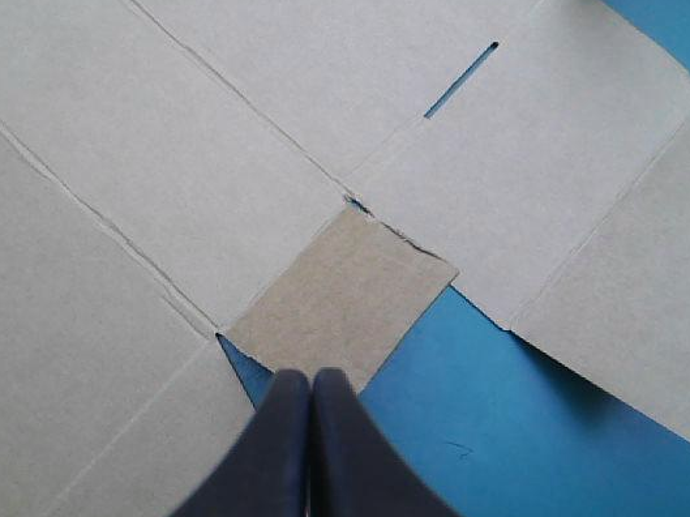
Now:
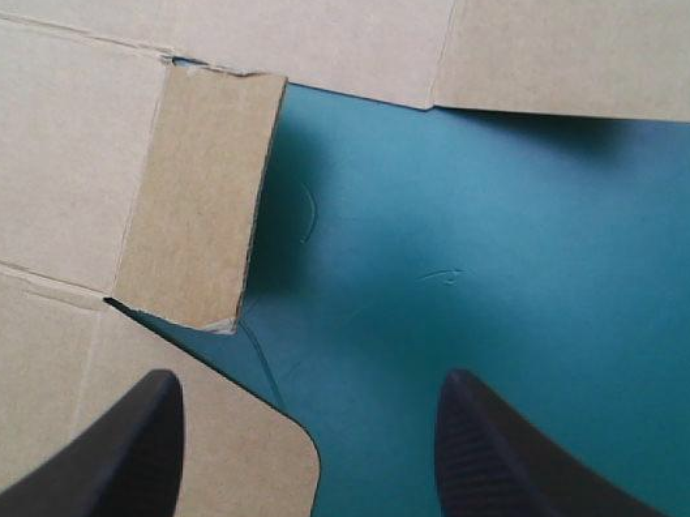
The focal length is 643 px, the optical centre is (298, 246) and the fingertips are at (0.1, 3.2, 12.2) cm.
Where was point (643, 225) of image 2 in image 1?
[607, 486]
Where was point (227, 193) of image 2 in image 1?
[377, 318]
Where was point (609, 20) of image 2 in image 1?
[653, 344]
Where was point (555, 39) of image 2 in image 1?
[612, 335]
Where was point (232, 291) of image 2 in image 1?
[356, 386]
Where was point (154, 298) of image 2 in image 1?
[272, 356]
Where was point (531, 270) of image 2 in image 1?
[520, 477]
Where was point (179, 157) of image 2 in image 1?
[336, 270]
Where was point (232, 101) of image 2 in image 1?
[404, 260]
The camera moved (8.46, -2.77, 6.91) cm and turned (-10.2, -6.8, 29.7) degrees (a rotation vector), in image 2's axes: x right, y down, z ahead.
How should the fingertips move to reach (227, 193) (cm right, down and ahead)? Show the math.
Same point in image 1: (377, 318)
Lens distortion: small
Without the rotation = (377, 318) rotated by (10.2, 6.8, -29.7) degrees = (450, 139)
Parallax in x = 450 - 227 = 223 px
Pixels from centre = 450 - 298 = 152 px
Depth = (focal length · move right - pixels from centre · move ahead) / parallax = (643 · 8.46 - 152 · 6.91) / 223 = (5439.78 - 1050.32) / 223 = 4389.46 / 223 = 19.7 cm
Right of the camera = (x - centre x) · depth / focal length = (227 - 298) · 19.7 / 643 = -2.2 cm
Down from the camera = (y - centre y) · depth / focal length = (193 - 246) · 19.7 / 643 = -1.6 cm
Offset = (right, down, depth) - fingertips = (-2.2, -1.6, 19.7) - (0.1, 3.2, 12.2) = (-2.3, -4.8, 7.5) cm
Between the fingers? no
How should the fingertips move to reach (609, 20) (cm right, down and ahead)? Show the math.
Same point in image 1: (653, 344)
Lens distortion: small
Without the rotation = (653, 344) rotated by (10.2, 6.8, -29.7) degrees = (735, 10)
Parallax in x = 735 - 609 = 126 px
Pixels from centre = 735 - 298 = 437 px
Depth = (focal length · move right - pixels from centre · move ahead) / parallax = (643 · 8.46 - 437 · 6.91) / 126 = (5439.78 - 3019.67) / 126 = 2420.11 / 126 = 19.2 cm
Right of the camera = (x - centre x) · depth / focal length = (609 - 298) · 19.2 / 643 = 9.3 cm
Down from the camera = (y - centre y) · depth / focal length = (20 - 246) · 19.2 / 643 = -6.7 cm
Offset = (right, down, depth) - fingertips = (9.3, -6.7, 19.2) - (0.1, 3.2, 12.2) = (9.2, -9.9, 7.0) cm
Between the fingers? no
